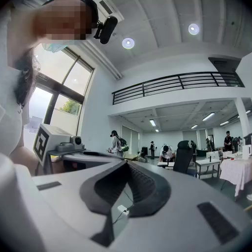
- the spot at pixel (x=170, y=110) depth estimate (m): 2.96
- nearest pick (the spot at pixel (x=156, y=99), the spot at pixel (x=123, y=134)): spot at pixel (x=156, y=99)
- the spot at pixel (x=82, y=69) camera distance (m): 2.52
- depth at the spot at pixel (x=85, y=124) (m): 2.31
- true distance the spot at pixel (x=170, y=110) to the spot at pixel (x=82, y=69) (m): 4.25
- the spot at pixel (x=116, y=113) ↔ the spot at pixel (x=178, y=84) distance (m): 2.71
